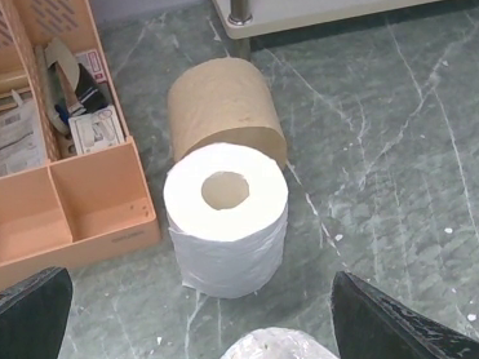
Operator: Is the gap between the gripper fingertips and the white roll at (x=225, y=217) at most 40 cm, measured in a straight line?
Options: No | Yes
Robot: Yes
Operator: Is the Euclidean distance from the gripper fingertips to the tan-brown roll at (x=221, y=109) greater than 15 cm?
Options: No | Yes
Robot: Yes
